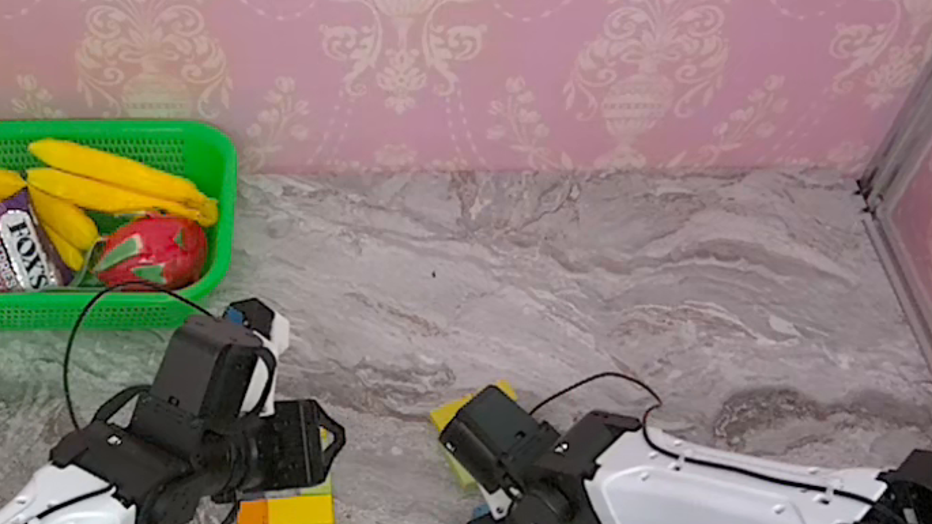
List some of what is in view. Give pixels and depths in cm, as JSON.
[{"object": "yellow block", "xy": [295, 513], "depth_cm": 94.5}, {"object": "purple snack packet", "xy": [2, 245], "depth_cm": 107.1}, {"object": "green plastic basket", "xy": [203, 155], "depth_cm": 114.7}, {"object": "red dragon fruit toy", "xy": [158, 253], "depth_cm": 105.8}, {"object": "yellow banana bunch", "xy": [64, 184], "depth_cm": 110.4}]
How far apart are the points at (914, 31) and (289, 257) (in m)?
0.73
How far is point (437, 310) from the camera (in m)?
1.11
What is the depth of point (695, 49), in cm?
111.0
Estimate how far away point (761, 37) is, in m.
1.10
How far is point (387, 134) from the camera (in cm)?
120.4
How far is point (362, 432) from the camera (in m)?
1.02
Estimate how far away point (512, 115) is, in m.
1.18
